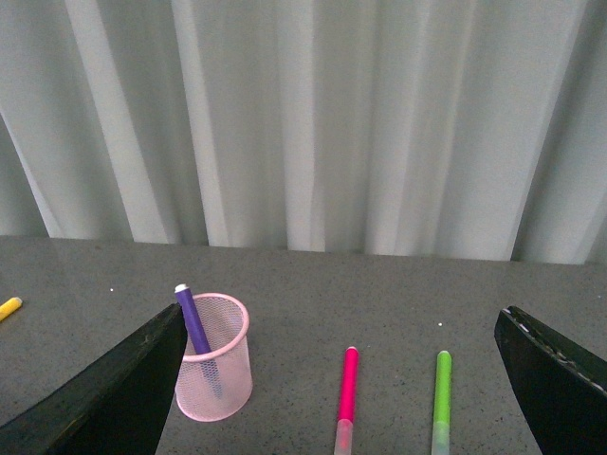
1. Which direction, as seen by the camera, would carry the green pen @ (443, 360) away from the pink pen @ (351, 357) rather than toward it: left or right?
1) left
2) right
2)
2. If this shot were printed on clear film and looked at from the back, would the pink pen @ (351, 357) appear on the right or left of the green pen @ (443, 360)?
1) right
2) left
1)
